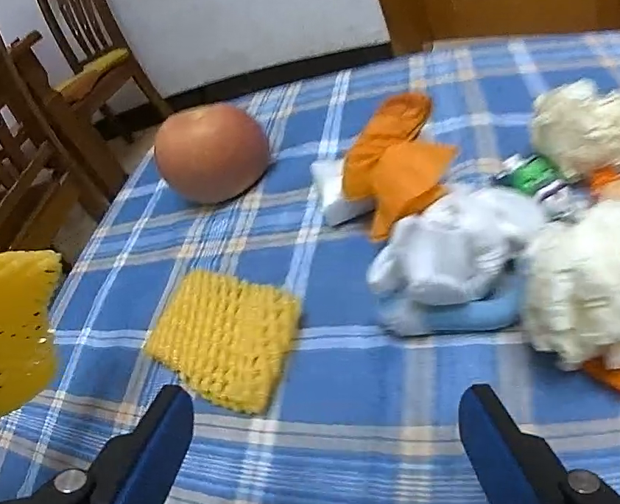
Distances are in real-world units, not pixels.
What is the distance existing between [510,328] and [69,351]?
26.8 centimetres

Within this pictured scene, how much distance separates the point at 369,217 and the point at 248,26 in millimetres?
1548

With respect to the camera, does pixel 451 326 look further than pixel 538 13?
No

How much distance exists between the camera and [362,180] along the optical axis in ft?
0.678

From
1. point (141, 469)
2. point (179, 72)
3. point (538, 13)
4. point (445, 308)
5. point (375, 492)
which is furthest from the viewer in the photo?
point (179, 72)

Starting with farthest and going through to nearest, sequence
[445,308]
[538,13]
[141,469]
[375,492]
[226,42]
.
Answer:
[226,42]
[538,13]
[445,308]
[375,492]
[141,469]

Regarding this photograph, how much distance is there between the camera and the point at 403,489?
145 mm

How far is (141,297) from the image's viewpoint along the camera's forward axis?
278 millimetres

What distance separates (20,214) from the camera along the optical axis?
2.881ft

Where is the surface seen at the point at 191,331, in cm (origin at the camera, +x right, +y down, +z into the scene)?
(-6.3, 4.1, 23.0)

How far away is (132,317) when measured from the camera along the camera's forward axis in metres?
0.268

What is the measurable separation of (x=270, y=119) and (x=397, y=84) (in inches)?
4.34

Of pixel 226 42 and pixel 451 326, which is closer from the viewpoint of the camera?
pixel 451 326

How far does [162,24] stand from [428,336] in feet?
5.923

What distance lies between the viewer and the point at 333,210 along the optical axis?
241 millimetres

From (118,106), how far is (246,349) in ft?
6.851

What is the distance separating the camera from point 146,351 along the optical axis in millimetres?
241

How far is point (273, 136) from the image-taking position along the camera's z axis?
1.147ft

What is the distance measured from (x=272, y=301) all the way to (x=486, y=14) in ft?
5.432

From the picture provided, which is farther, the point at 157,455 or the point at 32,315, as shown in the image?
the point at 32,315

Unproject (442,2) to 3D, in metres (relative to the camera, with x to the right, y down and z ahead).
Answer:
(0.490, -0.944, 1.465)

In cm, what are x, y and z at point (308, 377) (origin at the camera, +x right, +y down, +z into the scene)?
(-0.1, 5.5, 19.3)

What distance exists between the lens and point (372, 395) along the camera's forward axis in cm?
17.6
